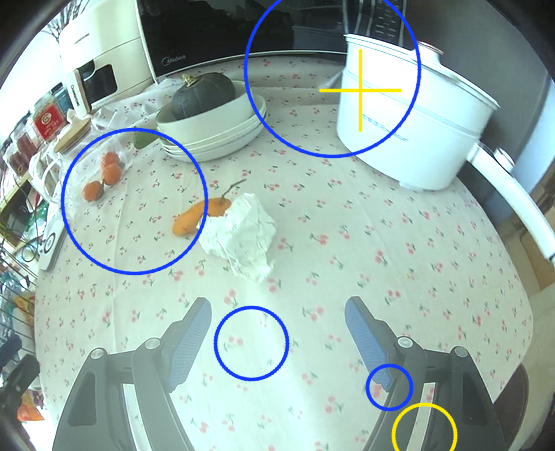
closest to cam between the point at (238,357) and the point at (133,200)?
Of the point at (238,357) and the point at (133,200), the shallower in depth is the point at (238,357).
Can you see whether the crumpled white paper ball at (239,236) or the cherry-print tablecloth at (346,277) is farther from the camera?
Between the crumpled white paper ball at (239,236) and the cherry-print tablecloth at (346,277), the more distant from the lens is the cherry-print tablecloth.
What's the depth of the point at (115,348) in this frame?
The z-distance from the camera to the point at (115,348) is 0.156 meters.
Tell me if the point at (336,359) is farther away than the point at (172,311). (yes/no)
No.
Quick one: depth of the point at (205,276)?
The point at (205,276) lies at roughly 0.200 meters from the camera.
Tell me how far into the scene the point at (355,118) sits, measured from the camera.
The depth of the point at (355,118) is 0.229 meters.
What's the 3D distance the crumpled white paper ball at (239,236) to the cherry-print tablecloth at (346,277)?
The segment joining the crumpled white paper ball at (239,236) and the cherry-print tablecloth at (346,277) has a length of 0.103 meters.
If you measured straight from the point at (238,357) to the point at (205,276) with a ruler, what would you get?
A string stretched from the point at (238,357) to the point at (205,276) would measure 0.085 meters.
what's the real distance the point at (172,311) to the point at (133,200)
The vector from the point at (172,311) to the point at (133,200) has a length of 0.184 meters.
